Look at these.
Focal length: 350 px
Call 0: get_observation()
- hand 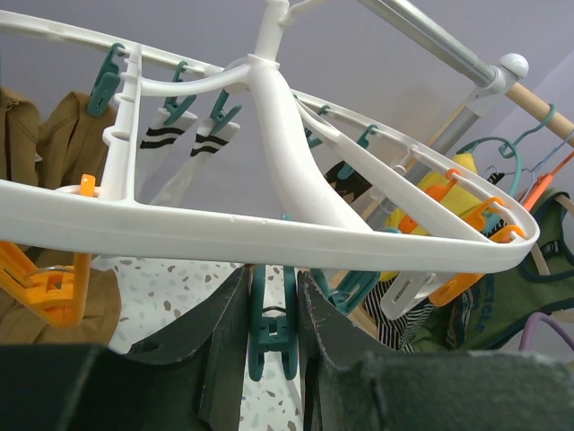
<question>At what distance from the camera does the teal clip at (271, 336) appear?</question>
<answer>13.1 cm</answer>
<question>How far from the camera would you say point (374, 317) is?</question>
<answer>80.6 cm</answer>
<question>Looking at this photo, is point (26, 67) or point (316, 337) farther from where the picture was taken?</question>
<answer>point (26, 67)</answer>
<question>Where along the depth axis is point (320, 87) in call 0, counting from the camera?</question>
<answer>61.4 cm</answer>
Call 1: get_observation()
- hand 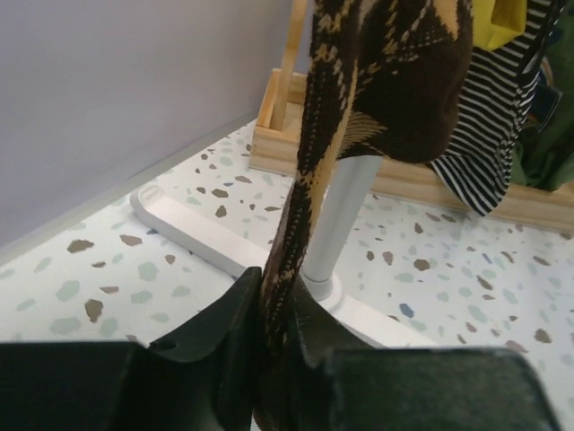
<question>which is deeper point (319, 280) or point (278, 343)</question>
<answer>point (319, 280)</answer>
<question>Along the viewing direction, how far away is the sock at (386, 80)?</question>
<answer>9.7 cm</answer>
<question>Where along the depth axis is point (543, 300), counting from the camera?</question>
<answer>37.3 cm</answer>
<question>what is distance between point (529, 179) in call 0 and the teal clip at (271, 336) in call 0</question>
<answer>69.6 cm</answer>
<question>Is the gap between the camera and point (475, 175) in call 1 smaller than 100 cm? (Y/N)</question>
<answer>Y</answer>
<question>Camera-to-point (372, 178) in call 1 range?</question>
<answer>20.9 cm</answer>
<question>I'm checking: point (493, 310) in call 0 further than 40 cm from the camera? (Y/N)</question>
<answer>Y</answer>
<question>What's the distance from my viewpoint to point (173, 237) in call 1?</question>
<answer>32.2 cm</answer>
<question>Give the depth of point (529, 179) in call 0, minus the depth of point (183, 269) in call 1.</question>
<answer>34.2 cm</answer>
